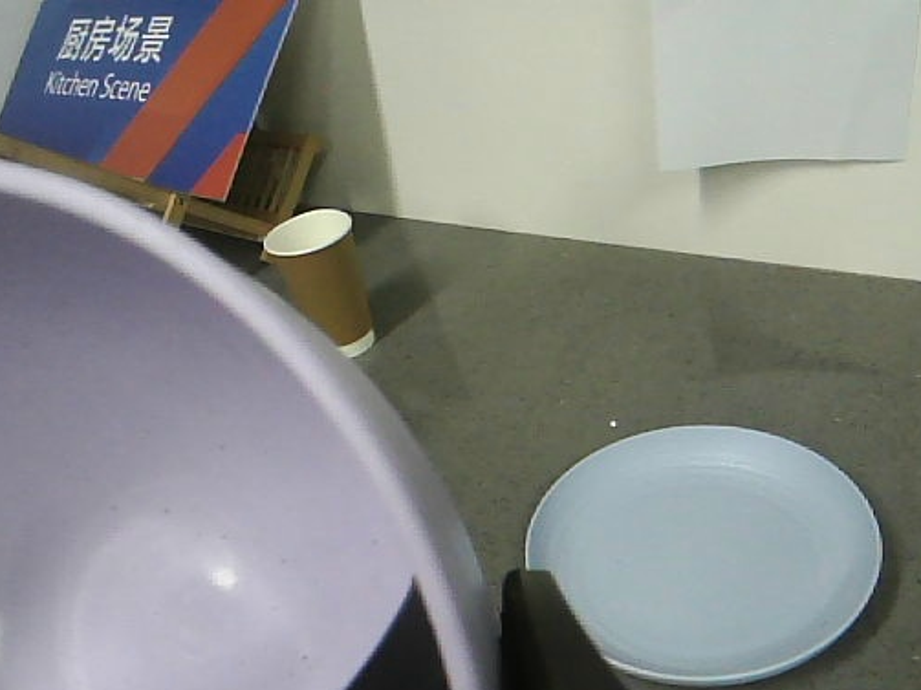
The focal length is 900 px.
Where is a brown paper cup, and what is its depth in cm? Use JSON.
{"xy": [323, 279], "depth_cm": 85.6}
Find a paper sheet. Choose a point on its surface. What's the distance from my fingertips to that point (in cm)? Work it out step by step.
Where the fingertips would meet: at (487, 635), depth ≈ 12.0 cm
Paper sheet: at (782, 77), depth ≈ 76.4 cm
Ahead = object depth − fingertip depth = 76.4 − 12.0 = 64.4 cm
Right of the fingertips ≈ 24.9 cm
Down from the fingertips ≈ -31.2 cm
Straight-line distance = √(ahead² + right² + down²) = √(64.4² + 24.9² + (-31.2)²) = 75.8 cm
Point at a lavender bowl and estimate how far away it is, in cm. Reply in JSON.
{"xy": [123, 551], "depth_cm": 16.2}
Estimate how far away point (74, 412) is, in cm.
15.0
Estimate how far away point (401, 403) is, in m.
0.835
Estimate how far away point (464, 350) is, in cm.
88.8
